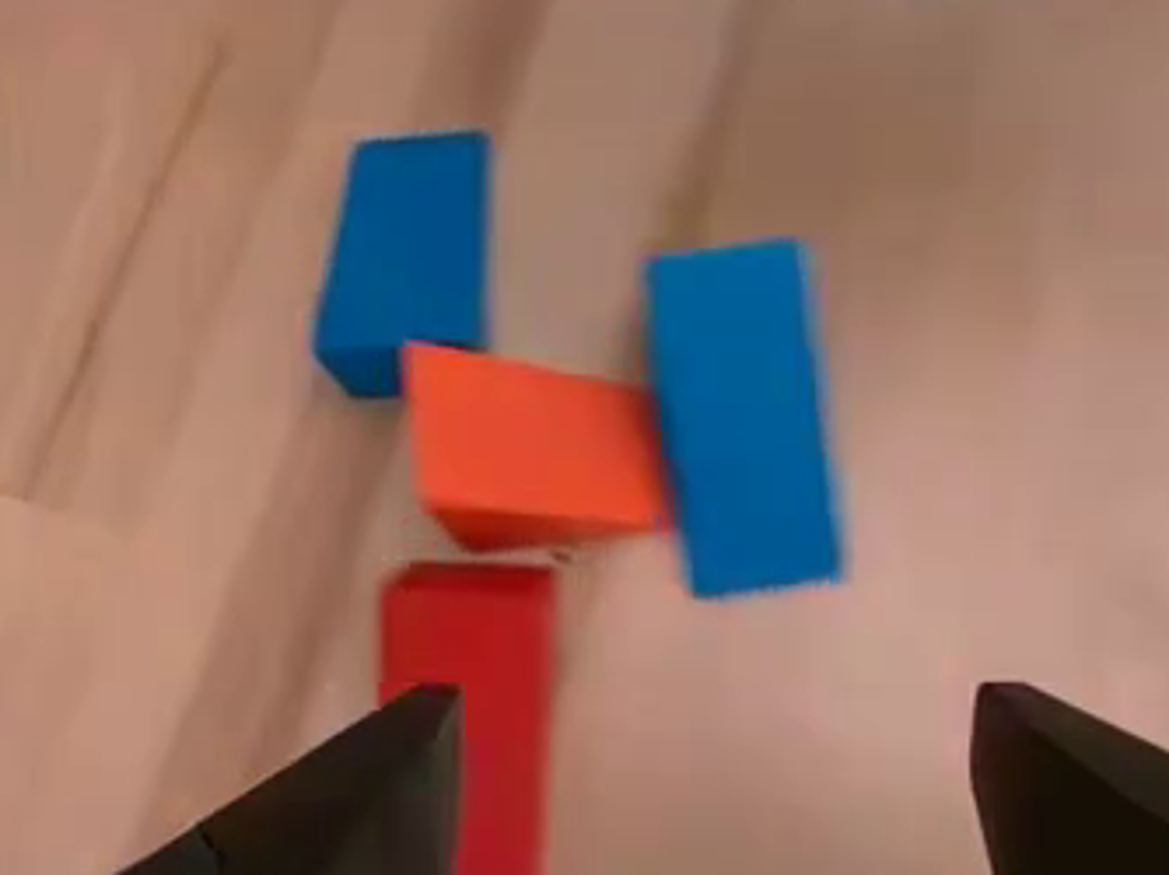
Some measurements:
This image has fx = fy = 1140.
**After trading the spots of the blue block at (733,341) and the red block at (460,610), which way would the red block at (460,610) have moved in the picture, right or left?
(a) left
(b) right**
(b)

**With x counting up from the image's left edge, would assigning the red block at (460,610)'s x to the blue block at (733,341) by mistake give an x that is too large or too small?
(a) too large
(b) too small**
(b)

